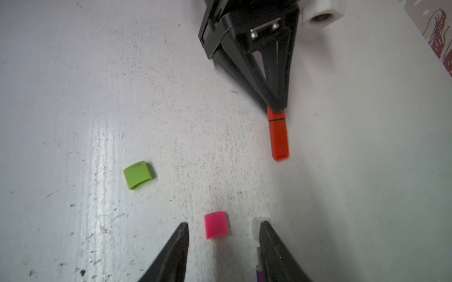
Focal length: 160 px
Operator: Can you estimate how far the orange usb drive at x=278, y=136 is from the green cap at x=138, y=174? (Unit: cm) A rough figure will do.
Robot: 14 cm
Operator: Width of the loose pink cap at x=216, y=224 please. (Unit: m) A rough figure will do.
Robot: 0.02 m
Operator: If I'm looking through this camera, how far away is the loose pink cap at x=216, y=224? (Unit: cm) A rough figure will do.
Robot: 13 cm
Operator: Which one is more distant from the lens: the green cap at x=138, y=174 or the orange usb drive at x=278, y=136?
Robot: the orange usb drive
